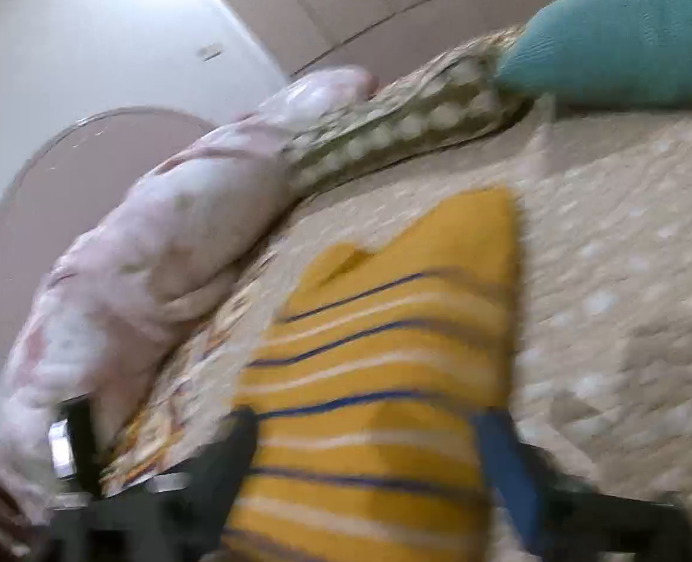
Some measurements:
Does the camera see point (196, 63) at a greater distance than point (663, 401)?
Yes.
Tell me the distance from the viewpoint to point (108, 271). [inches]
The distance from the camera to point (108, 271) is 18.3 in.
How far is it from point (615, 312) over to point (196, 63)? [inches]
Going straight from point (615, 312) to point (196, 63) covers 82.2 in.
